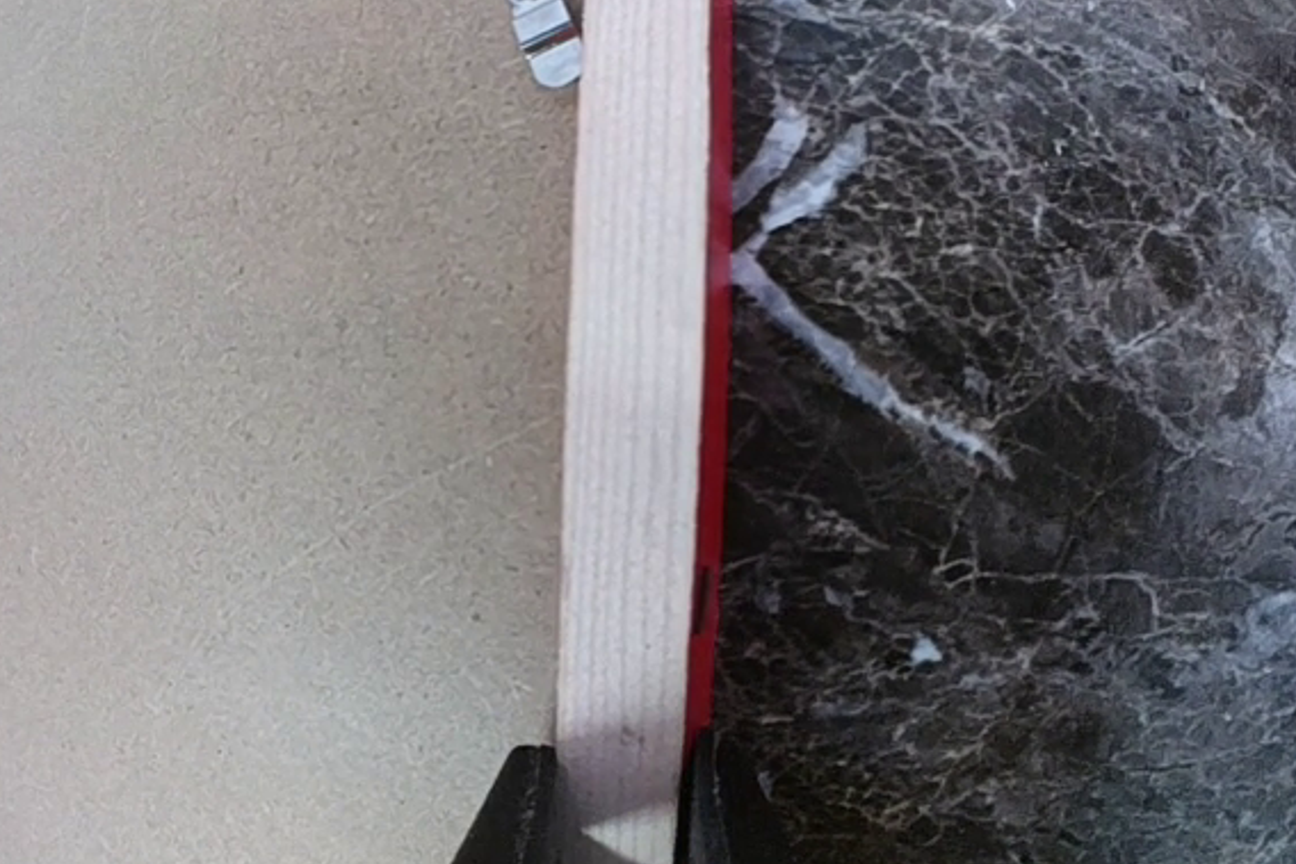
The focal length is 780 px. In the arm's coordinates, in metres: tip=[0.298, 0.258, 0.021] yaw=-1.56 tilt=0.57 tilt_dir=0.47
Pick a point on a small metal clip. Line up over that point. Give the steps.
Small metal clip: at (546, 35)
Where the gripper would land: (635, 759)
Error right in the picture: about -0.011 m
Error up in the picture: about 0.102 m
Picture right, in the arm's axes = (cos(yaw), sin(yaw)) = (cos(-1.56), sin(-1.56)) = (0.011, -1.000)
Picture up, in the arm's axes = (-sin(yaw), cos(yaw)) = (1.000, 0.011)
Move = error right * picture right + error up * picture up = -0.011 * (0.011, -1.000) + 0.102 * (1.000, 0.011) = (0.102, 0.012) m
New position = tip + move = (0.298, 0.258) + (0.102, 0.012) = (0.400, 0.270) m
Distance to move = sqrt(0.102^2 + 0.012^2) = 0.103 m
Lined up already (within 0.02 m)? 0.103 >= 0.02, so no
